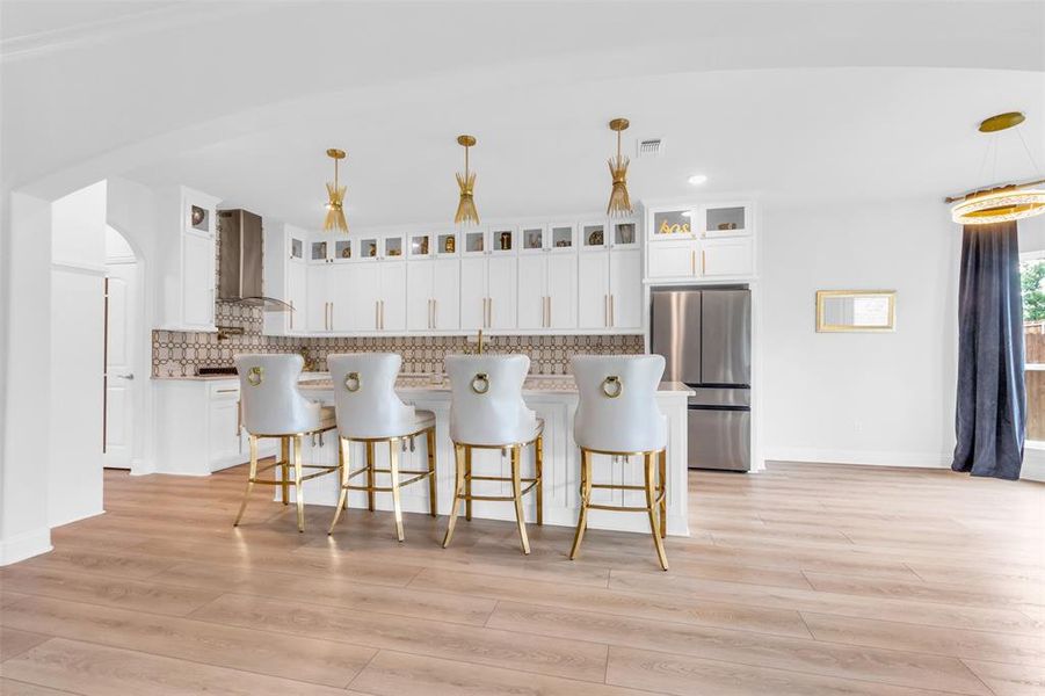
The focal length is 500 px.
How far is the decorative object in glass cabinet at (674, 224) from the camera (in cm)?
491.0
